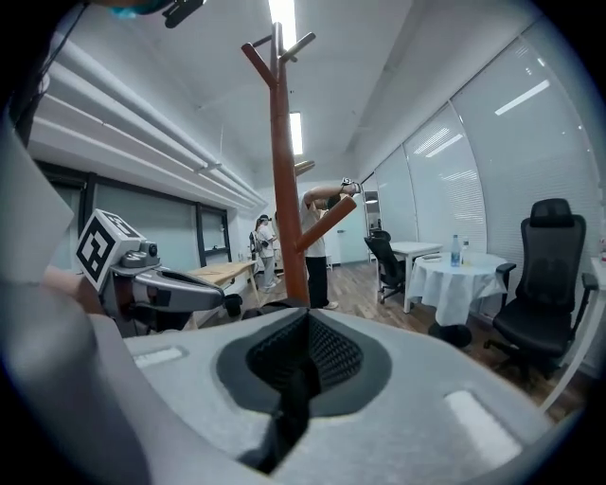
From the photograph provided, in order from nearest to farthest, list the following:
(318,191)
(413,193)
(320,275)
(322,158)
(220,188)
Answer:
(318,191), (320,275), (413,193), (220,188), (322,158)

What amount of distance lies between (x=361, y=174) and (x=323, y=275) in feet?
11.231

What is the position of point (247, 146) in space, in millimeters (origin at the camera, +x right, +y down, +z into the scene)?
(-1429, -2282, 3023)

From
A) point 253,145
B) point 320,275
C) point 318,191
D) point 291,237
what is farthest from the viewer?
point 253,145

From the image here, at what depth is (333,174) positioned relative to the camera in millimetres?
4090

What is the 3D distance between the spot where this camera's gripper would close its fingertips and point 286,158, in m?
0.190

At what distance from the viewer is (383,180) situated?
2.752 m

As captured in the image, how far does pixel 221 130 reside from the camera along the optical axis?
7.259ft

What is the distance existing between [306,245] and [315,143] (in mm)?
4148

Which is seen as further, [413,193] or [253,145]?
[253,145]

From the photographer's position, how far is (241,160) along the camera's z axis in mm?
3243

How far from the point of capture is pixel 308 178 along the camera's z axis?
13.394 feet

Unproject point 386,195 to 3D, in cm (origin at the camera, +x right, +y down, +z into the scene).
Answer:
(171.4, -91.2, 271.1)

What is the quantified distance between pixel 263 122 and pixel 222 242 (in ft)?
8.992

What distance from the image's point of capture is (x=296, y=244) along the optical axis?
0.191 meters

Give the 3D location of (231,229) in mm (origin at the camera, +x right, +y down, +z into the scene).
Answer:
(-1759, -216, 3164)

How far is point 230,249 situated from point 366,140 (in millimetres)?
4311

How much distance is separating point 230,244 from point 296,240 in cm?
348.1

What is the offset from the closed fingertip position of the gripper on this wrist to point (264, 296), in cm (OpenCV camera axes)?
(-79.1, 108.4, 250.8)

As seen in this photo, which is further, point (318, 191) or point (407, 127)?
point (407, 127)

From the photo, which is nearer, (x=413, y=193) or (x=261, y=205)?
(x=413, y=193)

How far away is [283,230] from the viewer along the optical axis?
7.68 inches

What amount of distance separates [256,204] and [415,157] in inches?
150.54

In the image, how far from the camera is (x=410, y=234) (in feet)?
6.910

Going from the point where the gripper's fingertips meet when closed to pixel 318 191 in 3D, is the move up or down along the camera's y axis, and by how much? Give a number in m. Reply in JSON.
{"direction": "up", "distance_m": 0.433}

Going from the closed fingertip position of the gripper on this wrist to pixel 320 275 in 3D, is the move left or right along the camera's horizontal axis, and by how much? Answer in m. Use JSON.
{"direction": "right", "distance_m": 0.182}

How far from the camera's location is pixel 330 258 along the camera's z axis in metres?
4.003
